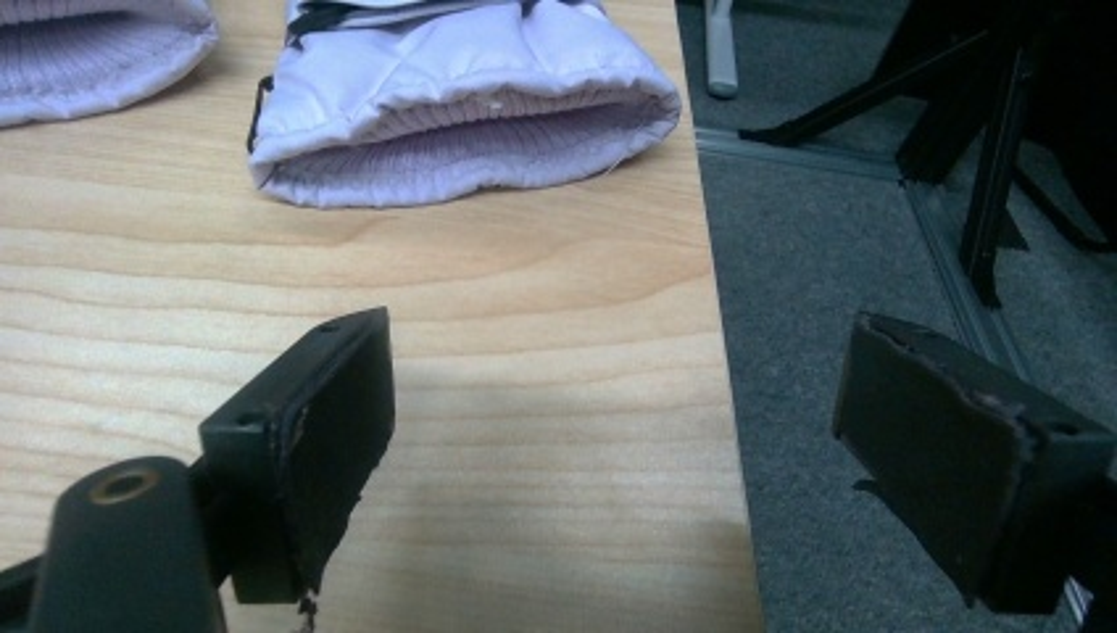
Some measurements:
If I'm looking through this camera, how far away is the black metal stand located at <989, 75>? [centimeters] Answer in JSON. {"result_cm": 104.1}
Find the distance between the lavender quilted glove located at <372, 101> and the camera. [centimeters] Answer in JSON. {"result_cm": 14.1}
